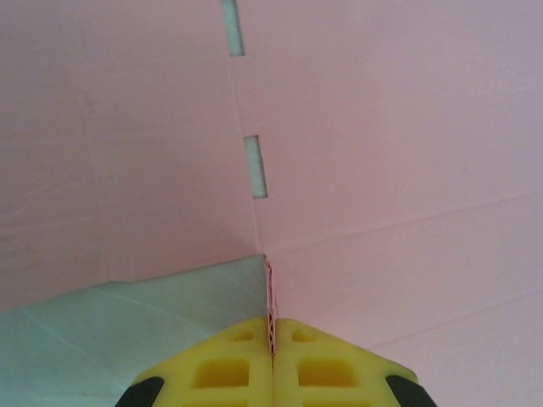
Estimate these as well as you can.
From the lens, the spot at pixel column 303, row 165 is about 119 mm away.
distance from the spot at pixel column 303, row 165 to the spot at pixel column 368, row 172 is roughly 25 mm
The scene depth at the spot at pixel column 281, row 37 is 116 mm.
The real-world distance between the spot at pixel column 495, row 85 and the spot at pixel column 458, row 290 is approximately 84 mm.
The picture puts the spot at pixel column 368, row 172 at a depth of 126 mm.
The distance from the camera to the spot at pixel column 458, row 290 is 138 mm.
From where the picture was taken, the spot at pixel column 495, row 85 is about 143 mm away.
